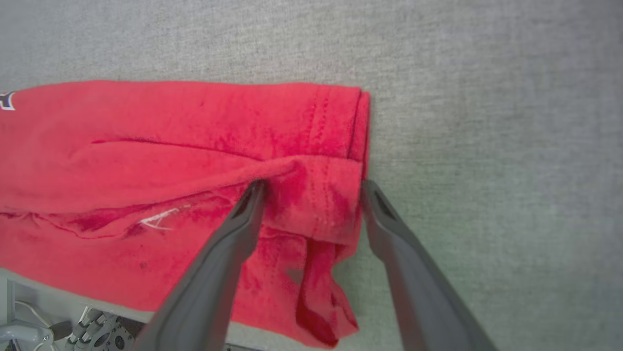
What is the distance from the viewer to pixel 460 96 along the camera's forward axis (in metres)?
0.096

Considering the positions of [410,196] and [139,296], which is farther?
[139,296]

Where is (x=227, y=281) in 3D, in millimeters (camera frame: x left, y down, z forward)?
(24, 32, 68)

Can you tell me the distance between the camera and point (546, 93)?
8.8 centimetres

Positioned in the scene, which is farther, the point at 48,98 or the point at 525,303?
the point at 48,98

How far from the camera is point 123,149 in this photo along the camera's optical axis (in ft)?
0.420

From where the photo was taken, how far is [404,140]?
0.334 feet

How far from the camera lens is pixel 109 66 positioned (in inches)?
5.56

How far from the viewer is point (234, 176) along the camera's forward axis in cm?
10.8

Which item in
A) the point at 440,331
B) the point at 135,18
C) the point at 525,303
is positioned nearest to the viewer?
the point at 440,331

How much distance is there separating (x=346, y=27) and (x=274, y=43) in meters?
0.035

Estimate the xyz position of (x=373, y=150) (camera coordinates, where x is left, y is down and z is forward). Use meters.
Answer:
(-0.028, -0.010, 0.105)

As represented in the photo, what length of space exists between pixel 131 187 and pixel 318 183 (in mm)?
108

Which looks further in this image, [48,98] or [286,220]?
[48,98]

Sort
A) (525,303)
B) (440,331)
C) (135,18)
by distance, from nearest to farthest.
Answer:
(440,331) < (525,303) < (135,18)

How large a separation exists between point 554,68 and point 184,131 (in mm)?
163

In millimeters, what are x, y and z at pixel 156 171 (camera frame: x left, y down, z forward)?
(81, -1, 125)

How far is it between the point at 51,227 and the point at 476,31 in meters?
0.256

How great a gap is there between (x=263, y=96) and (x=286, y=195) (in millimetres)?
47

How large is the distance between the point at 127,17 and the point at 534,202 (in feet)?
0.757

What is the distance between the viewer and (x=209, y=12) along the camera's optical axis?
124mm

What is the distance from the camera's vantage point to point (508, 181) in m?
0.092

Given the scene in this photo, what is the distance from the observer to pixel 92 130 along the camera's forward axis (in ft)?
0.441
